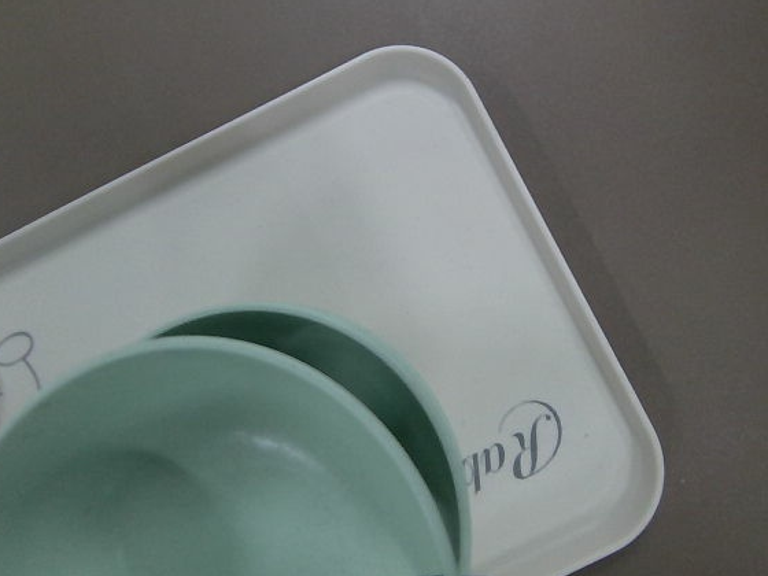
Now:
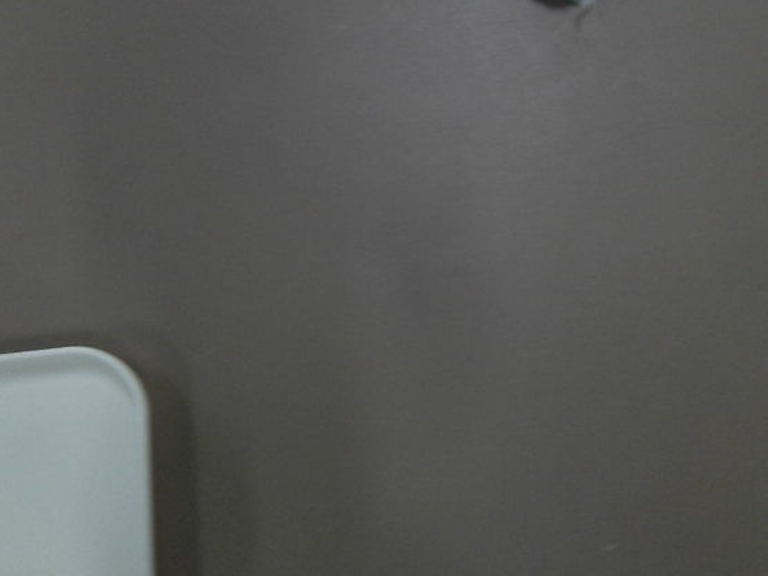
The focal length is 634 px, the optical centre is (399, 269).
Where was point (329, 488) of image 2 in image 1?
[680, 106]
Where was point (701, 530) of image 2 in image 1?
out of view
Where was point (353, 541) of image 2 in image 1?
[726, 147]
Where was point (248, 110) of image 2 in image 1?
out of view
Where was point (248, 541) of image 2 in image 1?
[619, 187]
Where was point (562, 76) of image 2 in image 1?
out of view
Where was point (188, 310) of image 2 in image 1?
out of view
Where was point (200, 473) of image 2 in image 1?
[541, 142]
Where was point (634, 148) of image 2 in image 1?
out of view
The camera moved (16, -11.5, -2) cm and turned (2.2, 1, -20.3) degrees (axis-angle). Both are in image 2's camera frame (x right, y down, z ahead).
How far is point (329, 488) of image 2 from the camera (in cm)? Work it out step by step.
In image 1: (680, 106)
Lens distortion: small
With the camera's turn undone = (680, 106) rotated by (-2.2, -1, 20.3) degrees = (700, 236)
Disparity in x = 700 - 329 = 371 px
Pixels from centre = 700 - 399 = 301 px
Depth = (focal length * move right - pixels from centre * move ahead) / disparity = (634 * 16 - 301 * (-2)) / 371 = (10144 - (-602)) / 371 = 10746 / 371 = 29.0 cm
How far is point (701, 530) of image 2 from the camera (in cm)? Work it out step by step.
In image 1: out of view, so can't triangulate
Depth ~ 28.7 cm
